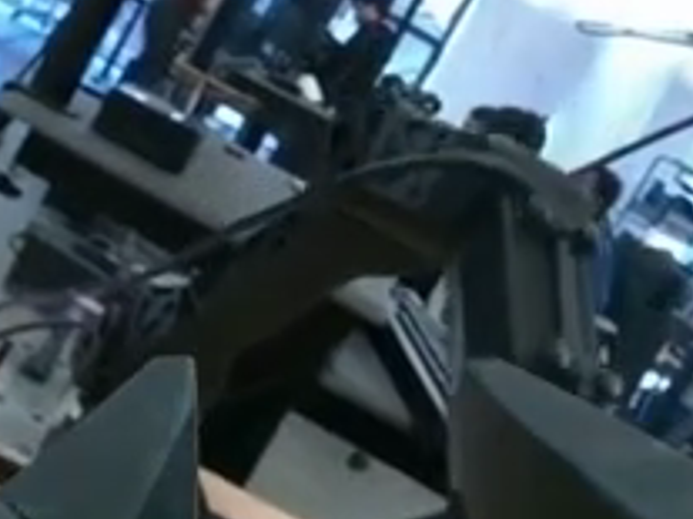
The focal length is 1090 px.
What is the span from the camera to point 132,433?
0.085m

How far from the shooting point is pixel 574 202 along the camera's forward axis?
42.4 cm

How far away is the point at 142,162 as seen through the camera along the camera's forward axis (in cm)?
112.8

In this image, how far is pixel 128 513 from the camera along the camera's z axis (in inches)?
2.80

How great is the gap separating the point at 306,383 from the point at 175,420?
3.365 ft

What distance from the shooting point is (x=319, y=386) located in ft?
3.619

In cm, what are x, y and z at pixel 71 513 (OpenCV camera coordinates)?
(-1.8, 1.7, 7.1)

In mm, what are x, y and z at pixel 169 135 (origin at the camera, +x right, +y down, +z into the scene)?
(-192, -133, 1146)

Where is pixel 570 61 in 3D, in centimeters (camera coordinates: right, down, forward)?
(104.1, -93.8, 521.4)

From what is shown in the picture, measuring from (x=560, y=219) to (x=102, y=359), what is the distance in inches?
15.21

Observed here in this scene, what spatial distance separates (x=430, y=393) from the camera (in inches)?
44.07

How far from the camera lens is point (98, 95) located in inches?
46.74

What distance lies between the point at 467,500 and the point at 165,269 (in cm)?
58.6

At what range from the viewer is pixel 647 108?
207.36 inches

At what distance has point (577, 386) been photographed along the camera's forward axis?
0.368 metres
